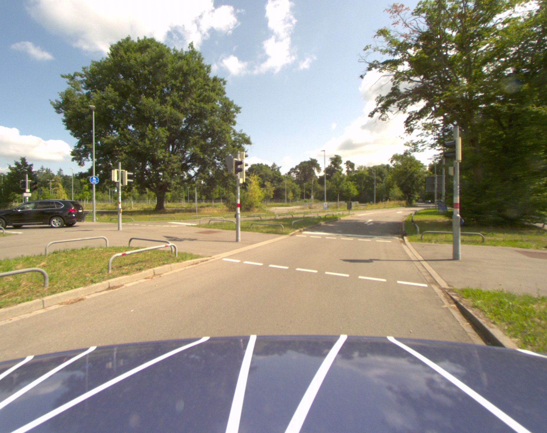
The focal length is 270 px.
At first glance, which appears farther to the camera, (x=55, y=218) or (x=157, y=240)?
(x=55, y=218)

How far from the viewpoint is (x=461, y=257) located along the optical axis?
28.6 feet

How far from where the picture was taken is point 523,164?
565 inches

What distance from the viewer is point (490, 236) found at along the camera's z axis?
12.6 meters

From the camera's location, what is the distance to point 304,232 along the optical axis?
14556 mm

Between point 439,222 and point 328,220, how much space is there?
762 centimetres

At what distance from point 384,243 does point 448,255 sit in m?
2.61

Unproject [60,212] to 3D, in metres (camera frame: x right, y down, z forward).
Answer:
(-12.68, -0.21, 14.90)

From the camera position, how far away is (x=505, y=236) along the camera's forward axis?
40.7 ft

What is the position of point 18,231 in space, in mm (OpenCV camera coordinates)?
(-14962, 866, 14580)

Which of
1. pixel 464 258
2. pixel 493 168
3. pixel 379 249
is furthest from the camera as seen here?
pixel 493 168

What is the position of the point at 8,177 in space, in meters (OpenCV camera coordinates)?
(-29.51, -4.25, 27.27)

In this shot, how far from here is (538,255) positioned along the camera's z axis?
30.2ft

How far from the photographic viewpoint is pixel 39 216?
1455cm

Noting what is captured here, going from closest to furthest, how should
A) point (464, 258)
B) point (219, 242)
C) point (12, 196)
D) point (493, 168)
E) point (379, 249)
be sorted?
point (464, 258) < point (379, 249) < point (219, 242) < point (493, 168) < point (12, 196)

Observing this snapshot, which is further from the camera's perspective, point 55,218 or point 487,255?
point 55,218

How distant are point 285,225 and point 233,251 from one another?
7.49 meters

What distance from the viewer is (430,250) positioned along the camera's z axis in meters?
10.0

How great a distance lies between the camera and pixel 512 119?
1533cm

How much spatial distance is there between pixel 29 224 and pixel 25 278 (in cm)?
1309

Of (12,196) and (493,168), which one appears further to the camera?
(12,196)

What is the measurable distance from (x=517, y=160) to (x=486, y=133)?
2123mm

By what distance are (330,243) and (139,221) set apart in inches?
596
